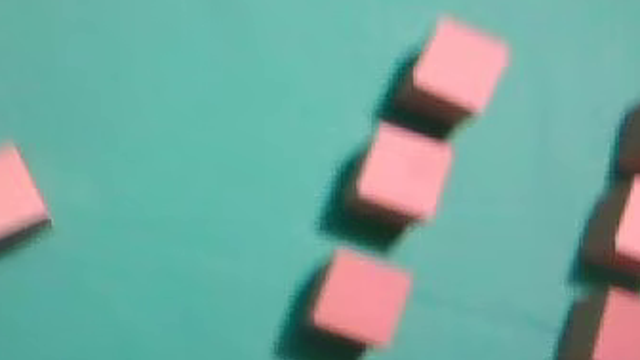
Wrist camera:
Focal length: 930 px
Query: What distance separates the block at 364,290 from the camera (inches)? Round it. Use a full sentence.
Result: The scene depth at the block at 364,290 is 14in.
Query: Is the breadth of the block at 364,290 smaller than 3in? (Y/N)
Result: Y
